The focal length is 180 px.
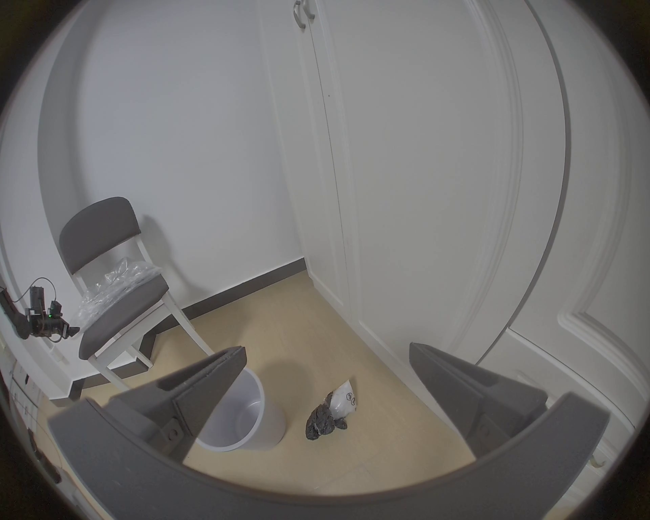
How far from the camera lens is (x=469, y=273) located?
0.196m

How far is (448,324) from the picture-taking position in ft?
0.834

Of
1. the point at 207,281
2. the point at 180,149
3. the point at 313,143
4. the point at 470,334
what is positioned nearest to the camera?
the point at 470,334

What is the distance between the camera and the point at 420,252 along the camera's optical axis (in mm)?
266

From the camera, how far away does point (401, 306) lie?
0.356 m

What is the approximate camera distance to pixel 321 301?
35.54 inches

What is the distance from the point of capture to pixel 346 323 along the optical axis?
2.459 ft

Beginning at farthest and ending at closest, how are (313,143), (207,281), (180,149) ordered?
(207,281) → (180,149) → (313,143)

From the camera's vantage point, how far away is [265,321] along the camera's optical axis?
832mm

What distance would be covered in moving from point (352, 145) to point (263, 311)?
34.02 inches

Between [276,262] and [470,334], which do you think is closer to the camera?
[470,334]

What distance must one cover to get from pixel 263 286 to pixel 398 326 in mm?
879

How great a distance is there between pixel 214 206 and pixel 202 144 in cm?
30.7

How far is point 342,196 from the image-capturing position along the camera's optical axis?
1.326ft

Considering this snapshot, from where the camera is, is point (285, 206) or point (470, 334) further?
point (285, 206)

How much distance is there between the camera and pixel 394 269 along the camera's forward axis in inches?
13.39

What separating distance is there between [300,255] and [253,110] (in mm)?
862

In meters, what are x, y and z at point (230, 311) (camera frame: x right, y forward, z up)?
(-0.547, 0.918, -0.302)

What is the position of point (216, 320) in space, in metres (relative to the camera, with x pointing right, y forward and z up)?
(-0.612, 0.866, -0.343)

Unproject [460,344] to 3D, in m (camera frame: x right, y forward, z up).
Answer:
(0.234, 0.235, -0.145)

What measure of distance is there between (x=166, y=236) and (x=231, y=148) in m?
0.537

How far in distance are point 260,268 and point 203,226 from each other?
40.4cm
